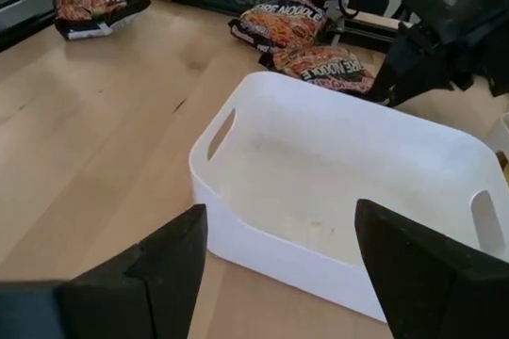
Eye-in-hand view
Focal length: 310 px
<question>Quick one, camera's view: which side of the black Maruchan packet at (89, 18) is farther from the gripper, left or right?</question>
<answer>left</answer>
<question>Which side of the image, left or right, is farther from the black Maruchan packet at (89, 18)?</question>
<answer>right</answer>
